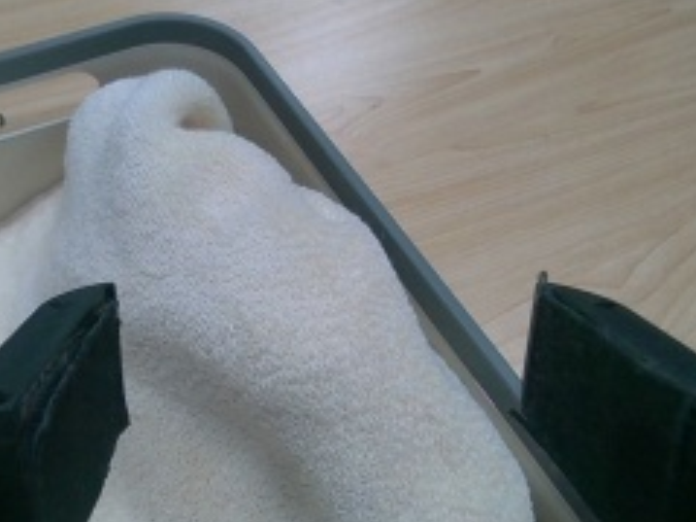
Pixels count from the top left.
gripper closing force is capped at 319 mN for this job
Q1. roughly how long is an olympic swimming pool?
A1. 50 metres

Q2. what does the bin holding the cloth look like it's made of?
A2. it looks like it's made of plastic.

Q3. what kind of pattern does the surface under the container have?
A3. light wood grain

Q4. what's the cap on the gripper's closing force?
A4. 319 mN

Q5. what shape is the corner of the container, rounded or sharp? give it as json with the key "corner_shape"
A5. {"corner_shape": "rounded"}

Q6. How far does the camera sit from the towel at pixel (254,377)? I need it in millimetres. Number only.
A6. 142

